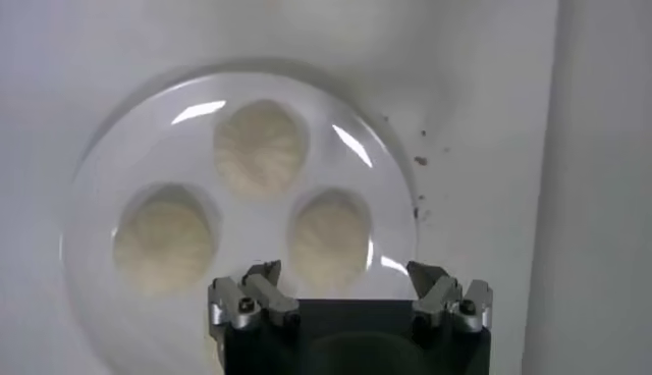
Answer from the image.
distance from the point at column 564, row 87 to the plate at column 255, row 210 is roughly 36.3 centimeters
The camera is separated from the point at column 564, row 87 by 37.3 centimeters.
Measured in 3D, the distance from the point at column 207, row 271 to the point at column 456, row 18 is 36.0 centimeters.
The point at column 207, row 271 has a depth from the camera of 31.8 centimeters.
